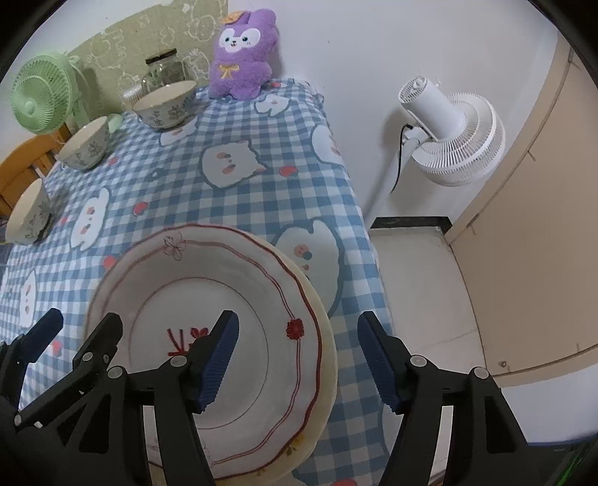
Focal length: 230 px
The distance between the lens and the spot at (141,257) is fifteen centimetres.
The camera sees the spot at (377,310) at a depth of nineteen centimetres.
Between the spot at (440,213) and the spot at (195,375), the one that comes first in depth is the spot at (195,375).
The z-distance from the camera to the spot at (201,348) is eight centimetres.
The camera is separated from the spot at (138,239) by twenty-one centimetres.
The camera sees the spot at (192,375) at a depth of seven centimetres.
